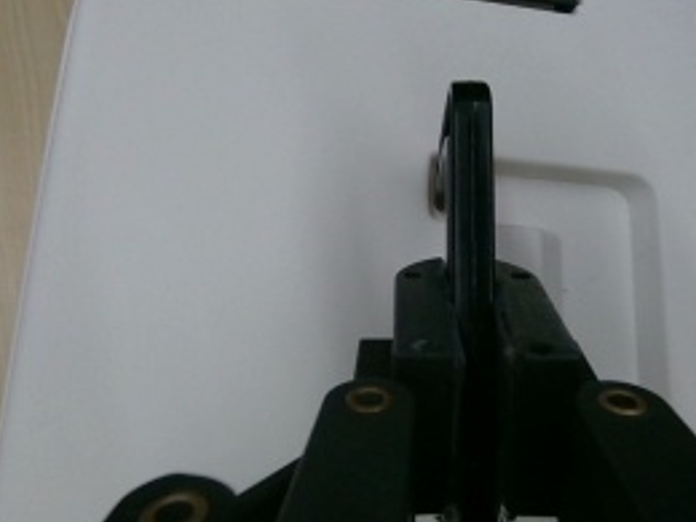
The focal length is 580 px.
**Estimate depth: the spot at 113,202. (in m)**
0.105 m.

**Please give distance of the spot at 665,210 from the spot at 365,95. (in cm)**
7.2 cm.

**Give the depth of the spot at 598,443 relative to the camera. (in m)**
0.060 m.

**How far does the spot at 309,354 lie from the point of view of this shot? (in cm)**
10.2 cm.

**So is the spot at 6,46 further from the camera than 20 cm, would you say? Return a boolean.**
True

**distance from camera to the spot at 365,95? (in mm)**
122 mm.

